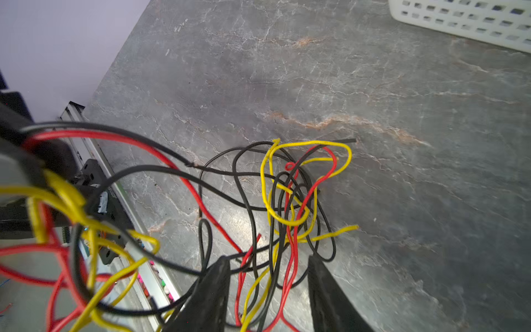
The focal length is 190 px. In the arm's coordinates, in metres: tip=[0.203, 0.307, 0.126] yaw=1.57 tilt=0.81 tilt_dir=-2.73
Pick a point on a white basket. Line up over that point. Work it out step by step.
White basket: at (460, 16)
Where the gripper would land: (306, 239)
Offset right in the picture ≈ 0.144 m
Offset up in the picture ≈ 0.172 m
Picture right, in the arm's axes = (cos(yaw), sin(yaw)) = (cos(1.57), sin(1.57)) = (0.001, 1.000)
Picture up, in the arm's axes = (-sin(yaw), cos(yaw)) = (-1.000, 0.001)
Move = offset right × picture right + offset up × picture up = 0.144 × (0.001, 1.000) + 0.172 × (-1.000, 0.001) = (-0.172, 0.144) m
Goal = tip + move = (0.203, 0.307) + (-0.172, 0.144) = (0.031, 0.451) m
Length of the move = √((-0.172)² + 0.144²) = 0.224 m
Already lined up (within 0.02 m)? 0.224 ≥ 0.02, so no
